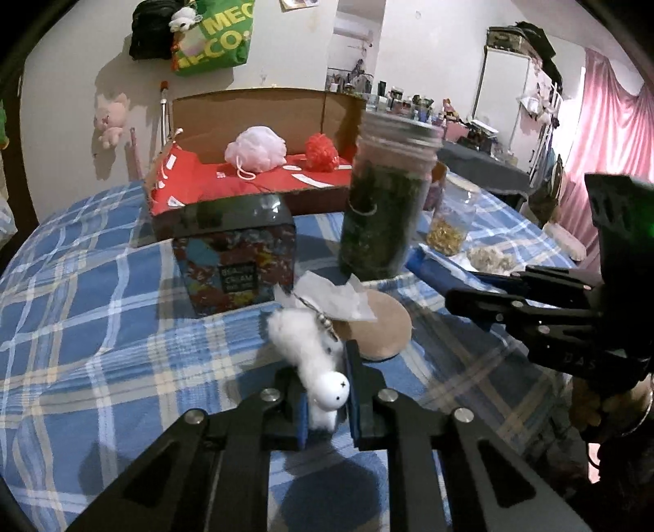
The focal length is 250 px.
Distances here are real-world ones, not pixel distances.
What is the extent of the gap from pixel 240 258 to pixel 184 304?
67mm

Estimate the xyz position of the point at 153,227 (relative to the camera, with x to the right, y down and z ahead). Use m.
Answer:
(-0.156, -0.050, 0.182)

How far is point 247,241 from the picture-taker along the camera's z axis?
0.414ft

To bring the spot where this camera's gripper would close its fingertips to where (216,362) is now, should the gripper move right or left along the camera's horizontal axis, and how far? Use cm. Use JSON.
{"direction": "left", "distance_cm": 6.4}

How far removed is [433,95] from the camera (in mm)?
1249

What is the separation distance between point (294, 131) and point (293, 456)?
1.597ft

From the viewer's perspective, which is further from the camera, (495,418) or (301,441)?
(495,418)

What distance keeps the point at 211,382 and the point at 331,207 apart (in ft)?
0.658

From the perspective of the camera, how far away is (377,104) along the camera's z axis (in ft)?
3.607

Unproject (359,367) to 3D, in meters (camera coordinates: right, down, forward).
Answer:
(0.013, 0.033, 0.095)

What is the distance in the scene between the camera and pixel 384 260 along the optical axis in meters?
0.184

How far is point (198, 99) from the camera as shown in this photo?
11.49 inches

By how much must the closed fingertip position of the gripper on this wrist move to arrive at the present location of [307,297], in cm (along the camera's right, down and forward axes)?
(-1.1, -2.7, 1.1)

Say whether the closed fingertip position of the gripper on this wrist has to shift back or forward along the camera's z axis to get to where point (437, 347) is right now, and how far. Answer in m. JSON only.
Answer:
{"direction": "forward", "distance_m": 0.028}

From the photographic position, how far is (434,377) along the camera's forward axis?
0.140 m

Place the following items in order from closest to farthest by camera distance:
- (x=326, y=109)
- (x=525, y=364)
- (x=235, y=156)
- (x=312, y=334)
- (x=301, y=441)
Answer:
(x=301, y=441), (x=312, y=334), (x=525, y=364), (x=235, y=156), (x=326, y=109)

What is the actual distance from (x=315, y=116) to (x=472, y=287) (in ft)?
1.411

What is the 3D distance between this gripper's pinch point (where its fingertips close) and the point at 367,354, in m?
0.029

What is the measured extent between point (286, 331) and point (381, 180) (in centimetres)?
11.3

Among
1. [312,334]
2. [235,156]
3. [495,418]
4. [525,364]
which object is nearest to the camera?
[312,334]

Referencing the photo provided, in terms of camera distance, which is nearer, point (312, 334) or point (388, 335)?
point (312, 334)

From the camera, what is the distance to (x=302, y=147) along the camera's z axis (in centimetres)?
44.0

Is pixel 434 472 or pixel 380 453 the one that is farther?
pixel 380 453

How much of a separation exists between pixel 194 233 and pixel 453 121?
1.794 m

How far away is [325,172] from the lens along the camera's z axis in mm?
385

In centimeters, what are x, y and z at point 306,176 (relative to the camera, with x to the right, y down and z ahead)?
(-3.2, -16.3, 35.5)

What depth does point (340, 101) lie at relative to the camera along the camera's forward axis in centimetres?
39.9
